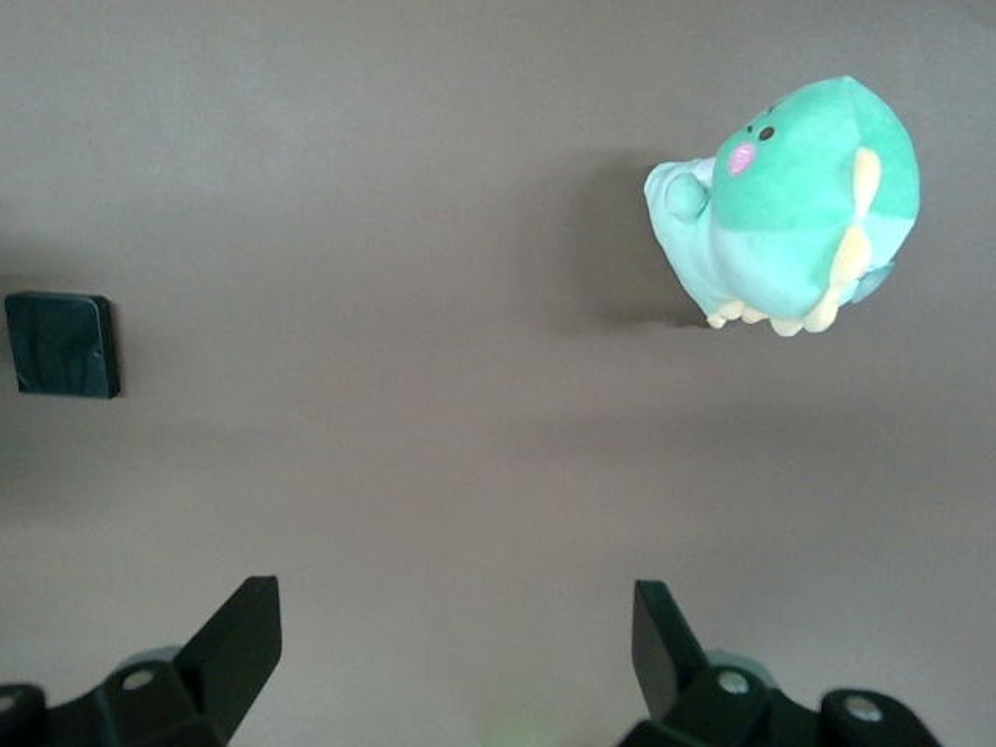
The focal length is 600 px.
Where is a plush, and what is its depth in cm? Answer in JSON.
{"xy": [780, 229], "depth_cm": 31.3}
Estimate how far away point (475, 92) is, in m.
0.445
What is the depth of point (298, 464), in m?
0.525
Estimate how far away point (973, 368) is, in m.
0.517
